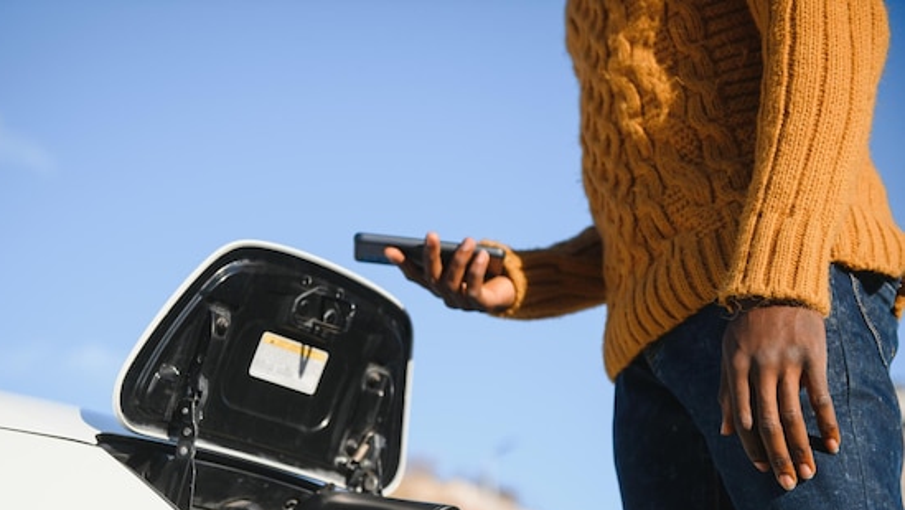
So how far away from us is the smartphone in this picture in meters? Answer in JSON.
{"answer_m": 1.48}
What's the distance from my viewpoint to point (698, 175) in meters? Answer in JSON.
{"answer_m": 1.21}
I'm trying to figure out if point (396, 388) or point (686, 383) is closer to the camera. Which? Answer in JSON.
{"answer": "point (686, 383)"}
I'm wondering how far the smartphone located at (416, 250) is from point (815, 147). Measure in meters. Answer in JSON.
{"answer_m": 0.46}
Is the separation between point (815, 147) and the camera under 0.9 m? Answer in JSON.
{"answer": false}
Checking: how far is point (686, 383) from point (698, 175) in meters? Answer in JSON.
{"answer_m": 0.17}
